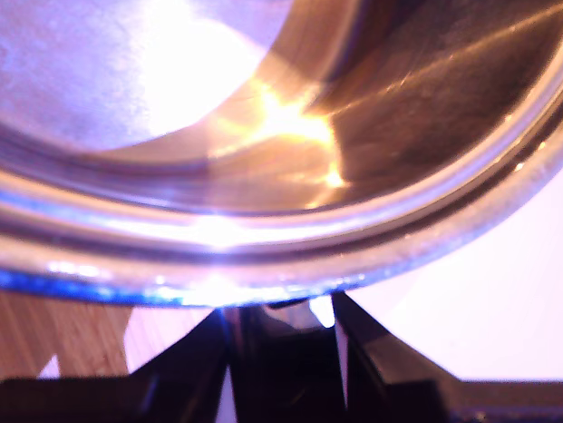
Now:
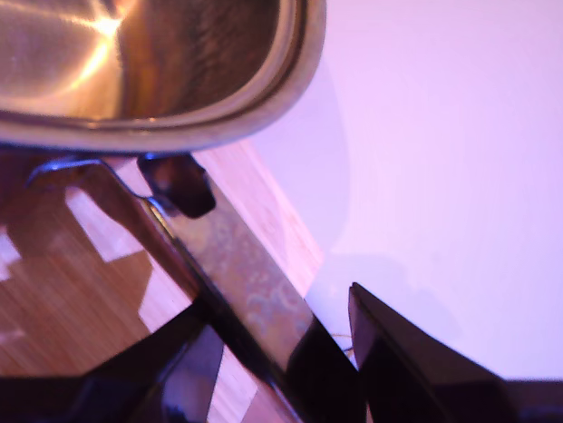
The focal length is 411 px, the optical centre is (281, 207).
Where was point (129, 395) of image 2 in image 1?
on the gripper
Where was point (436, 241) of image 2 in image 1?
[445, 310]
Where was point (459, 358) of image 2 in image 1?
on the gripper
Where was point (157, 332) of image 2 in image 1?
on the gripper
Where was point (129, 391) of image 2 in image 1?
on the gripper
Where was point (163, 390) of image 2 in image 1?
on the gripper
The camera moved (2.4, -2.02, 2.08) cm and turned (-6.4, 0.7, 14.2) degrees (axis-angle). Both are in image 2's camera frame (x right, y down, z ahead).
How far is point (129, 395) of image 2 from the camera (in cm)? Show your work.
Same point in image 1: it moves with the camera, so can't triangulate
Depth ≈ 6.7 cm
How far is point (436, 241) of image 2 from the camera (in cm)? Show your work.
Same point in image 1: (445, 310)
Lens distortion: small
Corrected for the turn = (445, 310) rotated by (6.4, -0.7, -14.2) degrees = (451, 221)
Disparity in y = 221 - 241 = -20 px
Pixels from centre = 221 - 207 = 14 px
Depth = (focal length × move down - pixels from centre × move ahead) / disparity = (411 × (-2.02) - 14 × 2.08) / (-20) = (-830.22 - 29.12) / (-20) = -859.34 / (-20) = 43.0 cm
